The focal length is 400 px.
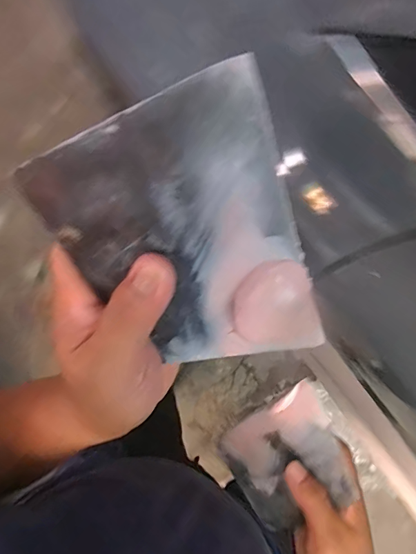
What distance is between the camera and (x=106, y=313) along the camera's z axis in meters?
0.183

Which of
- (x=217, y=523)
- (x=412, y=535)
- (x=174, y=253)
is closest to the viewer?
(x=174, y=253)

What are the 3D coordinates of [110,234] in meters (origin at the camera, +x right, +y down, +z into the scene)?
(-0.041, -0.018, 0.170)

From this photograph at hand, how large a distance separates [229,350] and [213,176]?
10.3 cm

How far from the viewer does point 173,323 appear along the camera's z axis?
205mm

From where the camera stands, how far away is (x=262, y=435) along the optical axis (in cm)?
37.7

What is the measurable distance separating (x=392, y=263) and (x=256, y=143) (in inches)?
13.86

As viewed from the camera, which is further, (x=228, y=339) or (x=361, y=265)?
(x=361, y=265)

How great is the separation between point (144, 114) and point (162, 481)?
0.383m

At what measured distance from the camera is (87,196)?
157mm

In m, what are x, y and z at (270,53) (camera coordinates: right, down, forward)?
(0.067, -0.242, 0.433)

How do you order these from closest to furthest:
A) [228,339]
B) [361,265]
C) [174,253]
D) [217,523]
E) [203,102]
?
[203,102] → [174,253] → [228,339] → [217,523] → [361,265]

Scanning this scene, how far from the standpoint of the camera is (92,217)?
164 millimetres

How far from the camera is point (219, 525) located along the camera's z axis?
383mm

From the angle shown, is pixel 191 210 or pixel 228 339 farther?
pixel 228 339

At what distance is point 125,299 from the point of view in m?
0.178

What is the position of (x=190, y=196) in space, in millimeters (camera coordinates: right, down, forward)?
(-7, -31, 156)

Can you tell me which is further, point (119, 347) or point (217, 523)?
point (217, 523)

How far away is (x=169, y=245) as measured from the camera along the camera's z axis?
0.173m

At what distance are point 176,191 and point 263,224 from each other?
0.123 ft

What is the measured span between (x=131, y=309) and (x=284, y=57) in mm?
367

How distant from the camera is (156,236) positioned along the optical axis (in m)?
0.170

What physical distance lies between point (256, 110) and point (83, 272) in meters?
0.102
